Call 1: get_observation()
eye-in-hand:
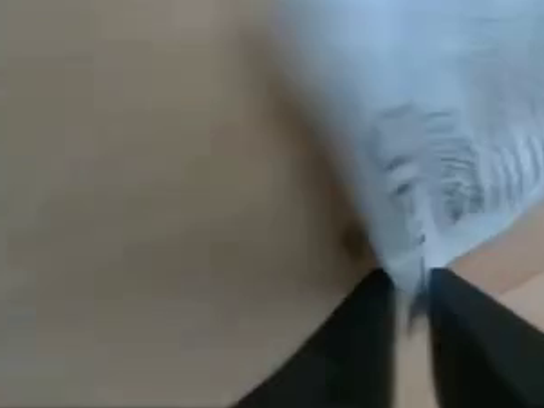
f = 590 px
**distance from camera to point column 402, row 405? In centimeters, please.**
13.4 cm

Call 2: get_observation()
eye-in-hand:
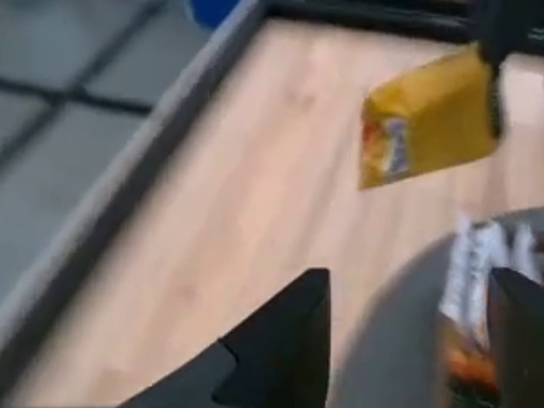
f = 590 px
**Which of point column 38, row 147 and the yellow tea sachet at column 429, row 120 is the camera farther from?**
point column 38, row 147

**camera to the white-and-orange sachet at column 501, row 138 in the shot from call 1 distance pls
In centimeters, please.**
10.2 cm

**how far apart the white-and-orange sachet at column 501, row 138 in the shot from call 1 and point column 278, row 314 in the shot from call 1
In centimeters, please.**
5.2 cm

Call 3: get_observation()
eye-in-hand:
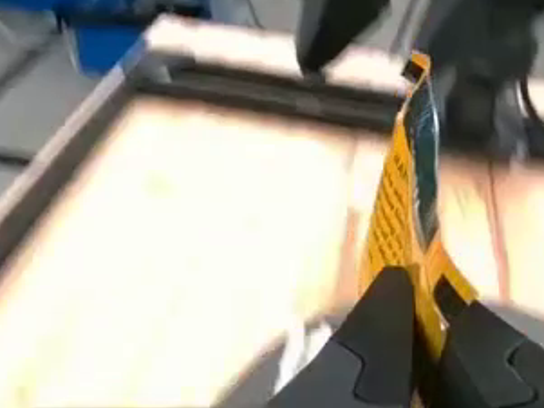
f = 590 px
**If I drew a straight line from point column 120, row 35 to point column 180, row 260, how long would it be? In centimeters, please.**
183.2 cm

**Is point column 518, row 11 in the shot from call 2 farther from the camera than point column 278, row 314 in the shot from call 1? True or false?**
true

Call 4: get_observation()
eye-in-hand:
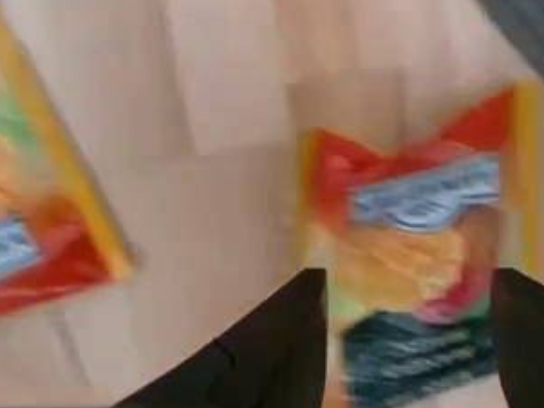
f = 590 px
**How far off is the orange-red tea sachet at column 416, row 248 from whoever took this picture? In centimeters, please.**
12.5 cm

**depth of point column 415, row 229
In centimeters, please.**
12.4 cm

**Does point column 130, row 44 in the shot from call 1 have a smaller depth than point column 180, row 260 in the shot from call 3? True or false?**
true

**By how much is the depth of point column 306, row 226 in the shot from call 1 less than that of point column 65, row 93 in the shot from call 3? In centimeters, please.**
206.8 cm

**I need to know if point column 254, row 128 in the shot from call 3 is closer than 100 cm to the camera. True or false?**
true

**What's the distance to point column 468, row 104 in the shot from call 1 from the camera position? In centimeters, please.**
9.7 cm

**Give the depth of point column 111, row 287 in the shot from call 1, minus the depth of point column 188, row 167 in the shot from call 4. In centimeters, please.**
-4.2 cm

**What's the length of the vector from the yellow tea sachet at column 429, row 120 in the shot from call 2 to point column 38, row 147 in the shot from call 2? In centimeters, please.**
176.9 cm

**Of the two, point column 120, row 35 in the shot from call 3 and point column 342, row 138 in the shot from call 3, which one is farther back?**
point column 120, row 35 in the shot from call 3

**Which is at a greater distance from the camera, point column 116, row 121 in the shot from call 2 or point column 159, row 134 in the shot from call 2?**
point column 116, row 121 in the shot from call 2

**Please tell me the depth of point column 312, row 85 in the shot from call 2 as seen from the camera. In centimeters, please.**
54.6 cm

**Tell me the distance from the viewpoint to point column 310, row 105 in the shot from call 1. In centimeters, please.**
9.1 cm

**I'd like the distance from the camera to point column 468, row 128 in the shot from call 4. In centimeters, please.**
11.8 cm

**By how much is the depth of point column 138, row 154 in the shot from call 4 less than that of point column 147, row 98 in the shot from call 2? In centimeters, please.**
184.1 cm

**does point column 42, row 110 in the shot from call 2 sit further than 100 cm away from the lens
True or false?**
true

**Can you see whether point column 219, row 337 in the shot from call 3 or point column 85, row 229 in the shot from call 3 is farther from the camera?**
point column 85, row 229 in the shot from call 3

